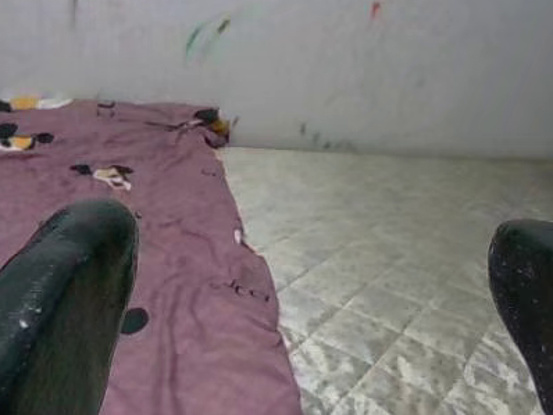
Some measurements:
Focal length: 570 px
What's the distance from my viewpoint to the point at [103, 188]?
About 103.8 centimetres.

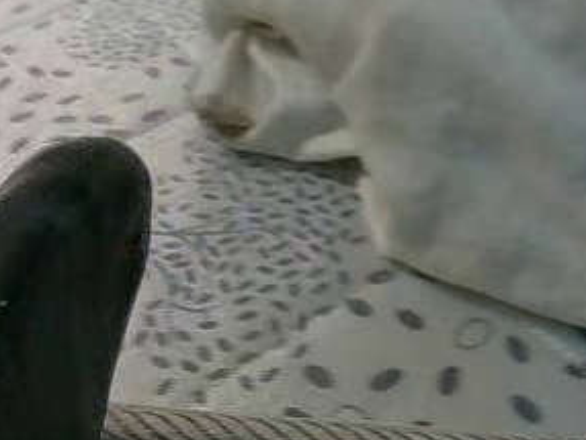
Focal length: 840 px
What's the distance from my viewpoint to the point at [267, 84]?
About 27.0 centimetres.

